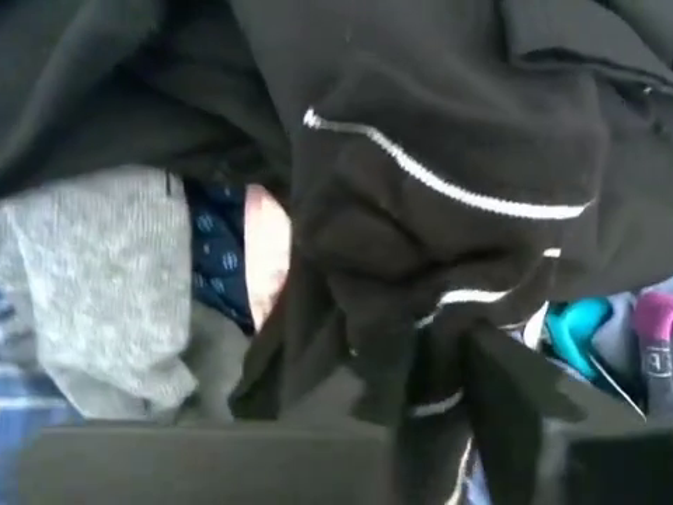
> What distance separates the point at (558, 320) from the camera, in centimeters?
15.9 centimeters
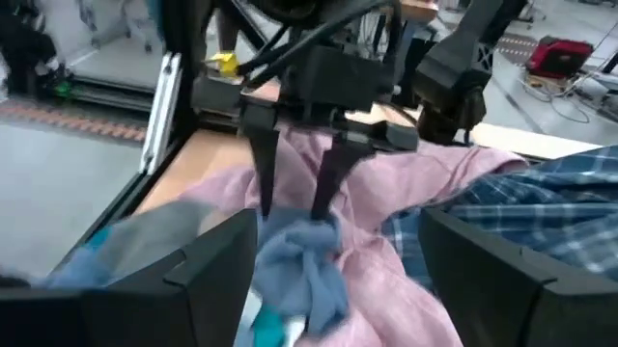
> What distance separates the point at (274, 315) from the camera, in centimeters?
20.9 centimeters
